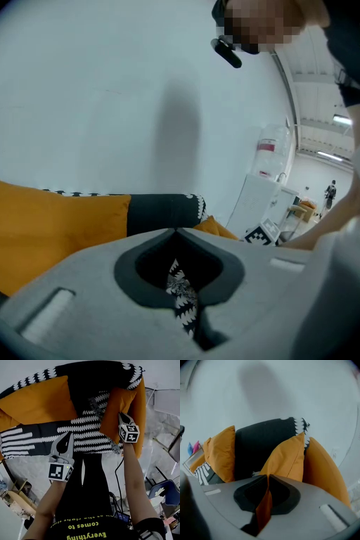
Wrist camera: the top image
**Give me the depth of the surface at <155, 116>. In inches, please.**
14.2

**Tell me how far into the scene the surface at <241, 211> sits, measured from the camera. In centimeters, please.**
90.0

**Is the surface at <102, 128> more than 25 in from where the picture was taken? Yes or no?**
No.

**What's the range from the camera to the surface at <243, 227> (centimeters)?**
85.9

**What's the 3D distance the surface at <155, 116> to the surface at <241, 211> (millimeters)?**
1007

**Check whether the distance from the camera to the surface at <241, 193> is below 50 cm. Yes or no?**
No.

